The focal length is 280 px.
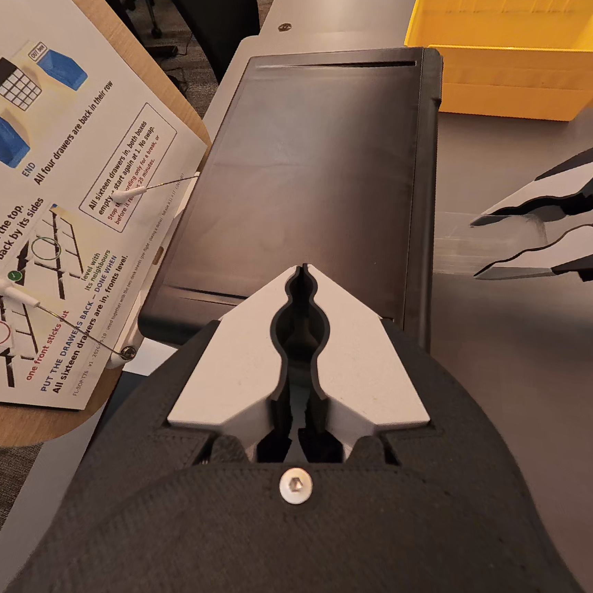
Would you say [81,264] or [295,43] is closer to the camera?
[81,264]

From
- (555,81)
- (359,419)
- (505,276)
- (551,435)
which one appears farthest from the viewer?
(555,81)

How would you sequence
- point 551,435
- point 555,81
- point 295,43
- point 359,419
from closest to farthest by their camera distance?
1. point 359,419
2. point 551,435
3. point 555,81
4. point 295,43

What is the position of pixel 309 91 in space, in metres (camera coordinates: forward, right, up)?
(0.214, 0.011, 0.160)

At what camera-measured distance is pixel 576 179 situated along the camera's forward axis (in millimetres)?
223

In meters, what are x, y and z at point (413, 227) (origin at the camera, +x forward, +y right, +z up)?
(0.156, 0.067, 0.040)

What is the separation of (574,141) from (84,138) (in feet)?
2.081

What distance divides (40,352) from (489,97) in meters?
0.641

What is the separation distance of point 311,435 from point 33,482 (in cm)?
34.2

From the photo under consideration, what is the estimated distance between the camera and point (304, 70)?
0.226 meters

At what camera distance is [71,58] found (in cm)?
21.4

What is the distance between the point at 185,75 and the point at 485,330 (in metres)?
2.413

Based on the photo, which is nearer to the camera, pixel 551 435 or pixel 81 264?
pixel 81 264

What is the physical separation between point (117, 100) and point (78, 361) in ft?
0.723

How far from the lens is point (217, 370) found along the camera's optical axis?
7.9 centimetres

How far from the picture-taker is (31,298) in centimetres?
18.9

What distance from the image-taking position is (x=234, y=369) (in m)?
0.079

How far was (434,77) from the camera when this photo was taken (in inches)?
7.78

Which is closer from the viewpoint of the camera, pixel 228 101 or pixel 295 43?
pixel 228 101

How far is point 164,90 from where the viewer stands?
279mm

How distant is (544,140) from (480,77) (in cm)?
14.0

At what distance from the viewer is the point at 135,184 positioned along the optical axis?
0.256 meters

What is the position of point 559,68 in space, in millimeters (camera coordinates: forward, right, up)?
(364, 359, 310)
